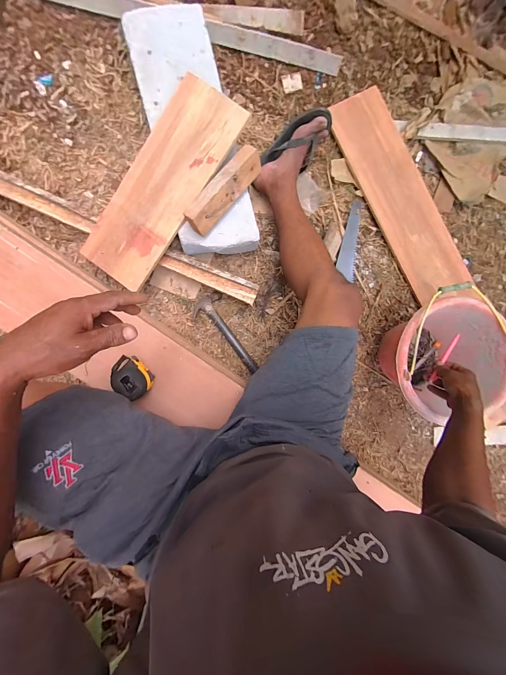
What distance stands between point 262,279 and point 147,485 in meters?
0.593

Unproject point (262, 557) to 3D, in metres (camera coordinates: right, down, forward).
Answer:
(0.008, 0.186, 0.223)

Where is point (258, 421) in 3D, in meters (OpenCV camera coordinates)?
(0.010, 0.153, 0.479)

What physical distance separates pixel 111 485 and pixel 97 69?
1.063m

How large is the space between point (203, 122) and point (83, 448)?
72.8 cm

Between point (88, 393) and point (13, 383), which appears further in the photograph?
point (88, 393)

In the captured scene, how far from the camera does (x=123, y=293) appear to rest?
0.311 metres

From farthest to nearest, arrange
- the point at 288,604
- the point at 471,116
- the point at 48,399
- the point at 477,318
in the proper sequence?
the point at 471,116
the point at 477,318
the point at 48,399
the point at 288,604

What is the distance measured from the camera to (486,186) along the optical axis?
2.906 feet

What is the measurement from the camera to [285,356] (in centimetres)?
54.8

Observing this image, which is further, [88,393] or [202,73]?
[202,73]

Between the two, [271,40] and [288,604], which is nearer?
[288,604]

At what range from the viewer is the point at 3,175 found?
690 millimetres

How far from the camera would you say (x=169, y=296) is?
767mm

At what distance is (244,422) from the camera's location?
0.471 meters

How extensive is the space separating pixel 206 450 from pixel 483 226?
1.158 meters

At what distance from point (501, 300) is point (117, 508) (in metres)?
1.204

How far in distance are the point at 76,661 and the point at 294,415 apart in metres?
0.403

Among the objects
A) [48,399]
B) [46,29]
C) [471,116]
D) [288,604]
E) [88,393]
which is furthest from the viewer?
[471,116]

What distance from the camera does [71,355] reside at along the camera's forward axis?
264mm

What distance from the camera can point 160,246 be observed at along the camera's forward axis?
662 mm

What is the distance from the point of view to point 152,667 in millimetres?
175

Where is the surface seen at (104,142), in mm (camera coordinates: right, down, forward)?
(-427, -559, 758)
